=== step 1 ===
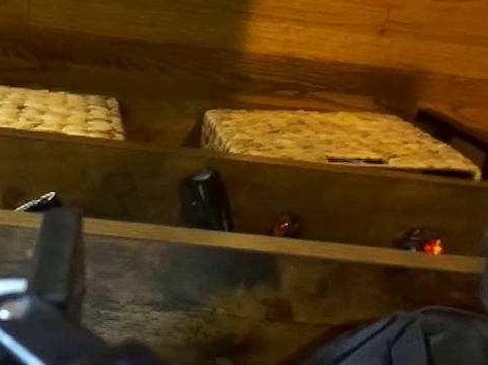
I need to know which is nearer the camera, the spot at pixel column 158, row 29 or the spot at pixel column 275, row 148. The spot at pixel column 275, row 148
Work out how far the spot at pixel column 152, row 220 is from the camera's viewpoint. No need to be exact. 85 cm
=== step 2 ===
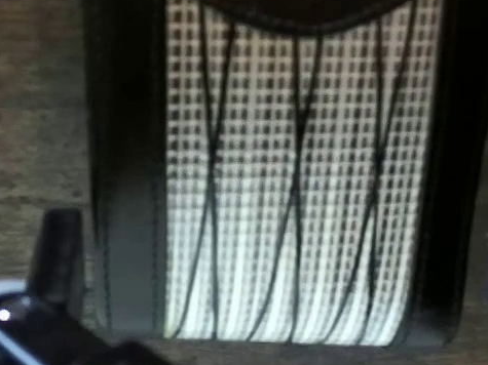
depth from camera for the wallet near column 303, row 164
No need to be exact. 17 cm
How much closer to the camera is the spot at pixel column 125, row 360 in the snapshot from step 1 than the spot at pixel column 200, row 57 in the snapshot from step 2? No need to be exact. 6 cm
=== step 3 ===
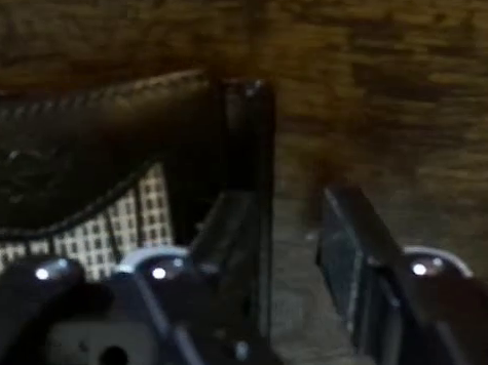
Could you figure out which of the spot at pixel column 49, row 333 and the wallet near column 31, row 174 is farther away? The wallet near column 31, row 174
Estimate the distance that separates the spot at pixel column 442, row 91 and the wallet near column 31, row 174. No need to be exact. 9 cm
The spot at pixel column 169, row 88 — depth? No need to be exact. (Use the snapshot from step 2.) 16 cm
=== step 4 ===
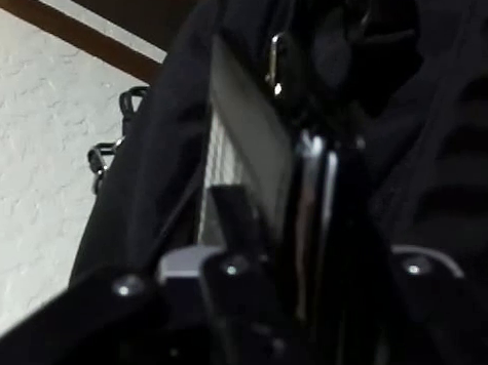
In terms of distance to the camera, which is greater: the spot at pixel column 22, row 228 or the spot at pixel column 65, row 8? The spot at pixel column 65, row 8
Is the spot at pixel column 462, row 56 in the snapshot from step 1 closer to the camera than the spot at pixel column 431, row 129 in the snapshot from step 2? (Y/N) N
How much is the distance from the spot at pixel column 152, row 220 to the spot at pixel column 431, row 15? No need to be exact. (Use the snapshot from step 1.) 70 cm
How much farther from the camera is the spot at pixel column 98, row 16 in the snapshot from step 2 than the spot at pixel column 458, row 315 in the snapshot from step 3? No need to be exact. 3 cm
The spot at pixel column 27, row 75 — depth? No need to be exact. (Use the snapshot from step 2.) 18 cm
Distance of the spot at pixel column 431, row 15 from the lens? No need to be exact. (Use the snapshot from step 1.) 131 cm
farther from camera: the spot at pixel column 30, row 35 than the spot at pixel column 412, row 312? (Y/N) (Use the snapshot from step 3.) Y
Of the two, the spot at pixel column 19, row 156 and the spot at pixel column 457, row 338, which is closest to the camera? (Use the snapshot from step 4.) The spot at pixel column 457, row 338
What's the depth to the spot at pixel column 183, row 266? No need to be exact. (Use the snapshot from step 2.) 18 cm
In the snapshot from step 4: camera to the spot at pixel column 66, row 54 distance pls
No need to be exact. 50 cm
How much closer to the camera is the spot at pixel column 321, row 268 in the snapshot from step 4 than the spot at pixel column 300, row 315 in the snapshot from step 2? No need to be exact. 5 cm
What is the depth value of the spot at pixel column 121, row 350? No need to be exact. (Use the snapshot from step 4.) 11 cm
